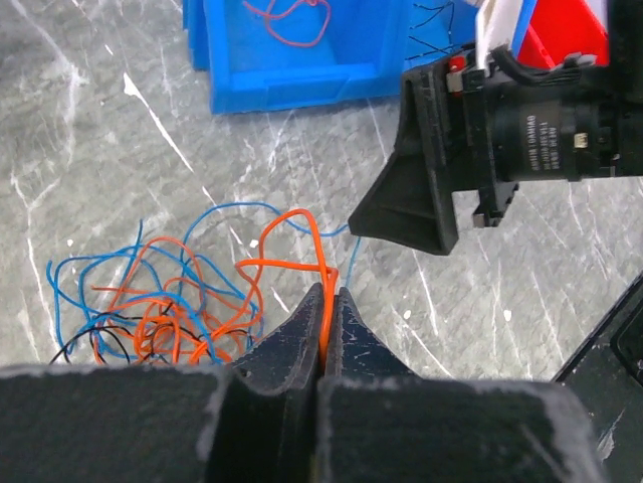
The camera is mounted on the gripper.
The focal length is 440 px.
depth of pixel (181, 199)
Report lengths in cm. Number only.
34.6
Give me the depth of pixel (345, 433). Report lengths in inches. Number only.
1.2
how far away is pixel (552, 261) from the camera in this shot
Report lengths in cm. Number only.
43.7
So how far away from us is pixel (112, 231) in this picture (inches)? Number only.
12.8
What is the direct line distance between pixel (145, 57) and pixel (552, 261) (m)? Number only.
0.432
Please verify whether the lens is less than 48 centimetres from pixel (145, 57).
yes
